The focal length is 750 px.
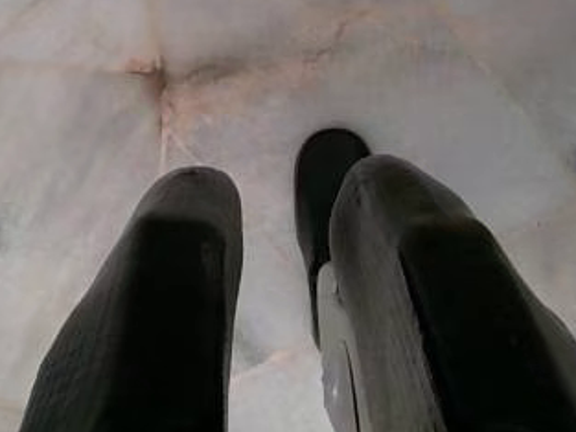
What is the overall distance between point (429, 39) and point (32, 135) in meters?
0.367

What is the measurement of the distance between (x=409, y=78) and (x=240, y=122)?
151mm

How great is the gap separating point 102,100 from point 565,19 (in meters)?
0.408

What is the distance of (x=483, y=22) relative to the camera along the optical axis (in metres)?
0.634

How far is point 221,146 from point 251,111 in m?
0.041

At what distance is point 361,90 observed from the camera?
64.6cm

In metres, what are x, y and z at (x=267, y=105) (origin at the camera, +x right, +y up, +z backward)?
(-0.019, 0.096, -0.653)

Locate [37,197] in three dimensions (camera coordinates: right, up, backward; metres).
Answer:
(-0.233, 0.016, -0.682)

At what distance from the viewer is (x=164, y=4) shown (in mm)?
645

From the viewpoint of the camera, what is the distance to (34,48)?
2.163 ft

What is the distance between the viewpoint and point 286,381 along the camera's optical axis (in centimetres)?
68.9

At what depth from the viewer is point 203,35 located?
0.647 m

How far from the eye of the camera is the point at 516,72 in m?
0.639

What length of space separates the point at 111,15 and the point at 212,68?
10.4 centimetres

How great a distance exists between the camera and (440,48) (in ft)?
2.093

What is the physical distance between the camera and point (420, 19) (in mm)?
635

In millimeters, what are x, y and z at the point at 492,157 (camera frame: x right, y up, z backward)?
(174, 50, -651)

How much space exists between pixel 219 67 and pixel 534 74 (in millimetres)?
269
